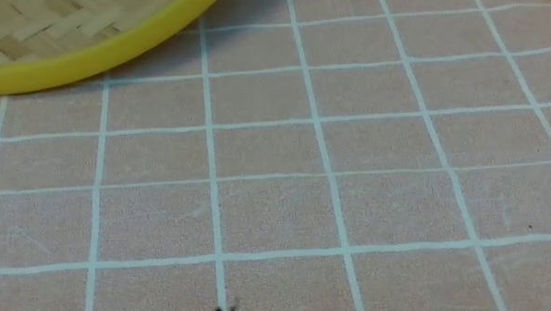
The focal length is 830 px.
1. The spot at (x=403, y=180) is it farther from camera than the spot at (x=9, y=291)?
yes
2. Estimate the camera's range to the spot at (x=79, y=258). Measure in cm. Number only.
30.9
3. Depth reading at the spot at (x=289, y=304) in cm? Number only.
29.6
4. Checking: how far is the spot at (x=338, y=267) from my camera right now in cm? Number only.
30.9
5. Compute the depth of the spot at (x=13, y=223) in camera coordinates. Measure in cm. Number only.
32.3
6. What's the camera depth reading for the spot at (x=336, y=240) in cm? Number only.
31.9
